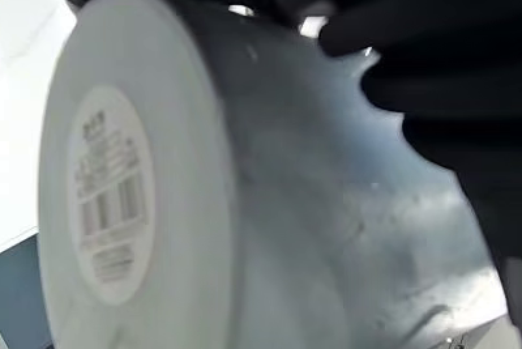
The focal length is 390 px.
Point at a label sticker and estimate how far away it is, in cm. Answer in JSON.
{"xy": [110, 158], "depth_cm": 7.5}
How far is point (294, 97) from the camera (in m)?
0.063
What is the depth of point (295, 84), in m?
0.065
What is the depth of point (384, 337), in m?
0.066
